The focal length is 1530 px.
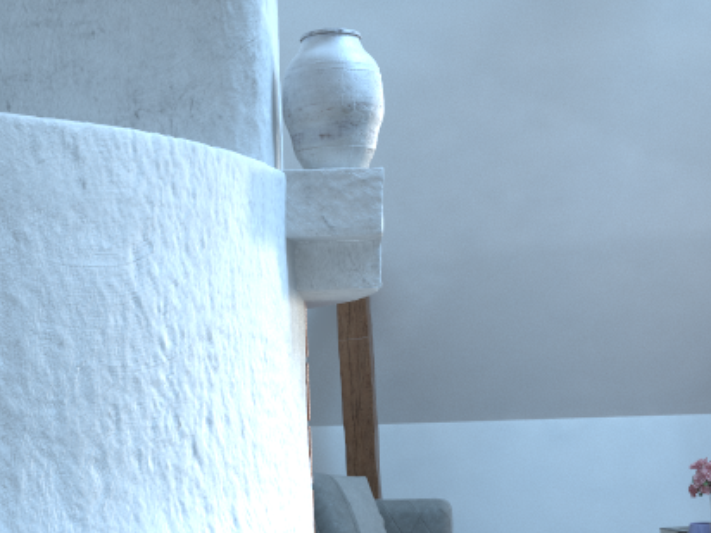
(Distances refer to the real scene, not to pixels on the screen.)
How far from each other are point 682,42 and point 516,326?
1727 millimetres

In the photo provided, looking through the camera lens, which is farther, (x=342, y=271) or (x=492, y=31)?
(x=492, y=31)

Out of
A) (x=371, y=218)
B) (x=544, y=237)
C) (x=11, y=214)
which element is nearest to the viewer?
(x=11, y=214)

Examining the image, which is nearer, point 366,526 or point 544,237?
point 366,526

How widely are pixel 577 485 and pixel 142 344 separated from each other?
5.98 meters

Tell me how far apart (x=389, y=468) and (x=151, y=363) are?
19.5 feet

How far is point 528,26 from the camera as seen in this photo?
6.76m

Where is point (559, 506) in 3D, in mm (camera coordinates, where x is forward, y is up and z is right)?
(8073, -1266, 1076)

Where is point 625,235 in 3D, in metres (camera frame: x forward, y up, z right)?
(7.37, 0.14, 1.28)

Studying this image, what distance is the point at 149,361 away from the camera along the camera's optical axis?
2384mm

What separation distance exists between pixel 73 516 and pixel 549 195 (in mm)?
5286

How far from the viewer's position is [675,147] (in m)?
7.06

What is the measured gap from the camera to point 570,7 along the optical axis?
6.70 m

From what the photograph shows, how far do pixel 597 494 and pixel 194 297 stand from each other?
19.2 ft

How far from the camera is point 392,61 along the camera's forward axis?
692cm

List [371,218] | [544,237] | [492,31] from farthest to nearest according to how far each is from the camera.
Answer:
[544,237]
[492,31]
[371,218]

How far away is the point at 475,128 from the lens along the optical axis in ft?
23.3

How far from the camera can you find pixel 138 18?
2.97 meters

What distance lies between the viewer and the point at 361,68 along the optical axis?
119 inches

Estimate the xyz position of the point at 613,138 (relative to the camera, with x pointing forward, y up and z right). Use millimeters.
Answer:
(7062, 573, 1164)

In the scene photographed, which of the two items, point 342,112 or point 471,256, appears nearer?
point 342,112

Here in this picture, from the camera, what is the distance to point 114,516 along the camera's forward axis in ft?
7.44

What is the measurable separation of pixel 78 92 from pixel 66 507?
1.05 metres
